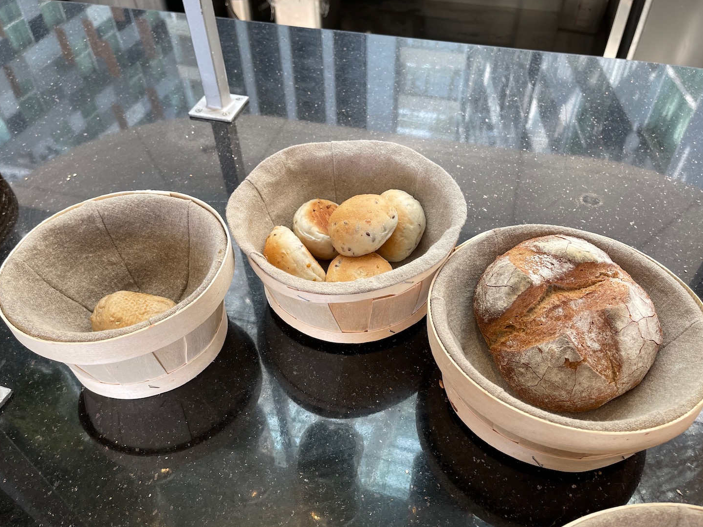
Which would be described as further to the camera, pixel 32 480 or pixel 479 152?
pixel 479 152

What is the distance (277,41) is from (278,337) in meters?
0.93

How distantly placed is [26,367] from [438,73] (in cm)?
103

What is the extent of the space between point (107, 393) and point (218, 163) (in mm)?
525

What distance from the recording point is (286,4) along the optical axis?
2144 millimetres

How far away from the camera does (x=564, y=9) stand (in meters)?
2.23

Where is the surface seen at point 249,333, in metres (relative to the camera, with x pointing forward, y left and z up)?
(0.75, 0.14, -0.10)

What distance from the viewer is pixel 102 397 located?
0.68 meters

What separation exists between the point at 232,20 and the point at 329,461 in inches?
48.2

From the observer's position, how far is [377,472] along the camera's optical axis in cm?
61

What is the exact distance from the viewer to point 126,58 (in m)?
1.33

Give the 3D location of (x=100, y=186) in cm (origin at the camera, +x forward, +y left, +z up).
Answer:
(101, 47, 15)

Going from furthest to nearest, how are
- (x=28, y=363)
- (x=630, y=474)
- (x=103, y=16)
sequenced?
(x=103, y=16) → (x=28, y=363) → (x=630, y=474)

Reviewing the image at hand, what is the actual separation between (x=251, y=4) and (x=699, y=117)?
1.66 m

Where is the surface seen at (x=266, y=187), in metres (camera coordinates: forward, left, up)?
(0.77, 0.12, 0.11)

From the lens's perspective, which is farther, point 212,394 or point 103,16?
point 103,16

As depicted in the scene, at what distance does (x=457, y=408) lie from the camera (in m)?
0.62

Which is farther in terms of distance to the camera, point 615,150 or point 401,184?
point 615,150

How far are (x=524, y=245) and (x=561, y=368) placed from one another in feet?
0.53

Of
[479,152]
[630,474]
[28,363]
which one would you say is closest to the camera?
[630,474]

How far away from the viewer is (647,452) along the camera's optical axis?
0.62 meters

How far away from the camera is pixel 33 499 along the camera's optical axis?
1.94ft

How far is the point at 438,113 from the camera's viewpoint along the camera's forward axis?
116cm
